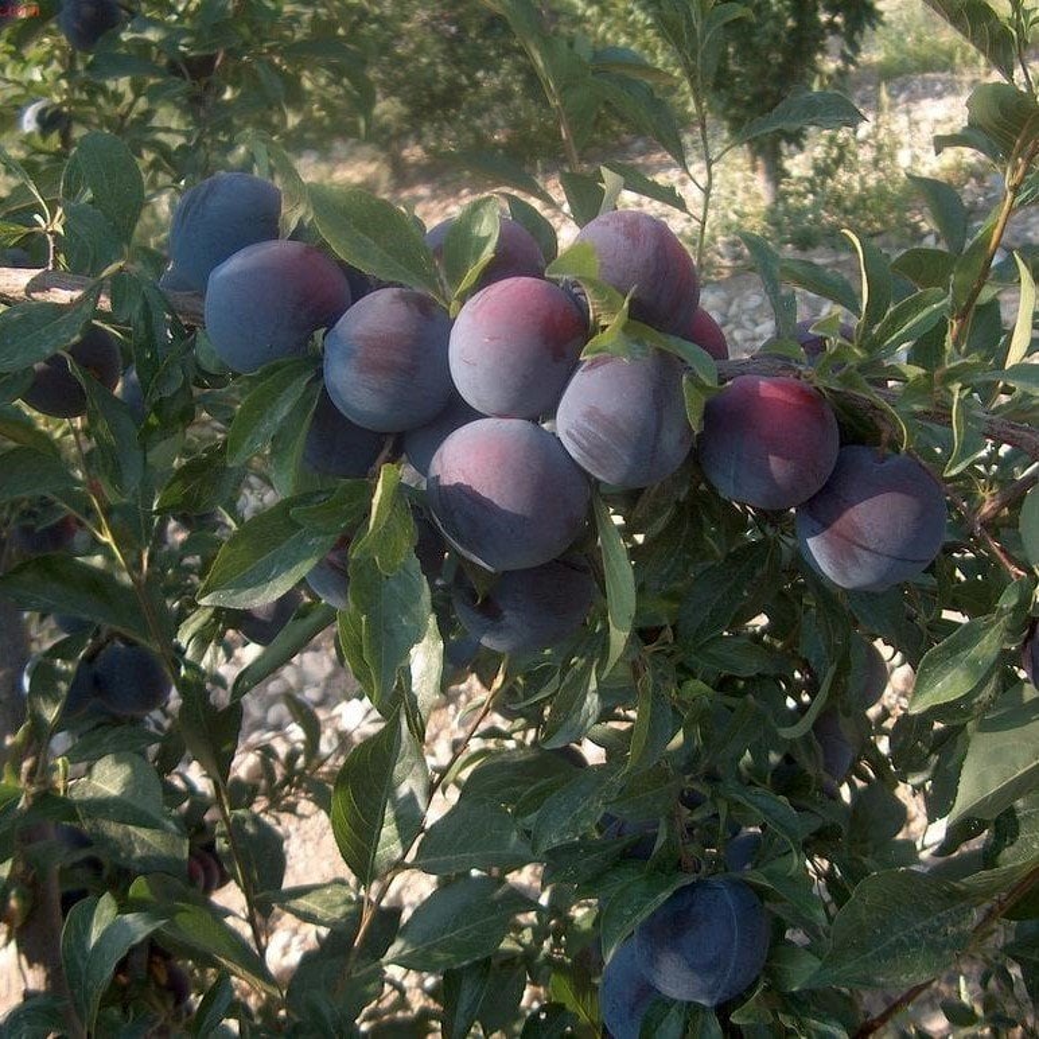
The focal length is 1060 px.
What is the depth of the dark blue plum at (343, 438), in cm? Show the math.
Edges: (313, 412), (377, 461)
True span: about 4.2 cm
Span in the image = sqrt((377 - 313)^2 + (461 - 412)^2) = 81 px
Depth = focal length * true span / span in the image = 1060 * 4.2 / 81 = 55.0 cm
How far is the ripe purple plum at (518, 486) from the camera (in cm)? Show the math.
Edges: (426, 493), (590, 493)
True span: about 7.3 cm
Span in the image = 590 - 426 = 164 px
Depth = focal length * true span / span in the image = 1060 * 7.3 / 164 = 47.2 cm
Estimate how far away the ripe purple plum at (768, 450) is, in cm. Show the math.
Edges: (698, 442), (839, 442)
True span: about 6.6 cm
Span in the image = 839 - 698 = 141 px
Depth = focal length * true span / span in the image = 1060 * 6.6 / 141 = 49.6 cm
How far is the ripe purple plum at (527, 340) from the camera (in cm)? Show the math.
Edges: (520, 277), (520, 419)
True span: about 6.3 cm
Span in the image = 419 - 277 = 142 px
Depth = focal length * true span / span in the image = 1060 * 6.3 / 142 = 47.0 cm
